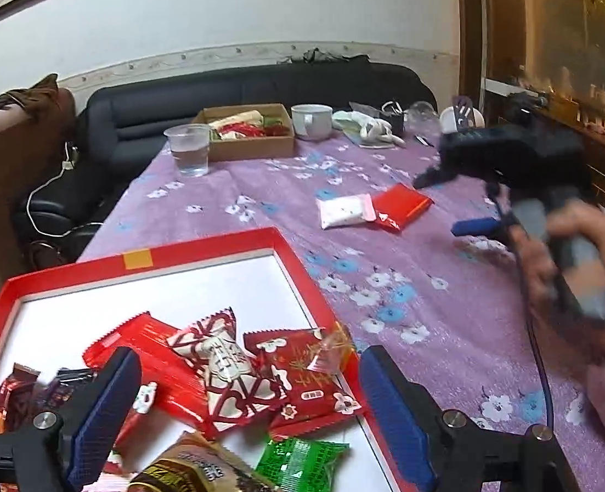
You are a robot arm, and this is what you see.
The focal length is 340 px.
Please tell me the depth of the spot at (251,164) as seen from the camera. [millimetres] Just the number.
=> 540
nearer the camera? the spot at (300,66) or the spot at (185,228)
=> spot at (185,228)
i need the depth for the spot at (506,407)
[millimetres] Just the number.
=> 181
What's the distance from my viewpoint to the spot at (410,281) in millimetres? Just the number.
=> 298
How much more distant from the viewpoint is the spot at (132,35) than the spot at (418,457) in millimetres? Just the number.
=> 1307
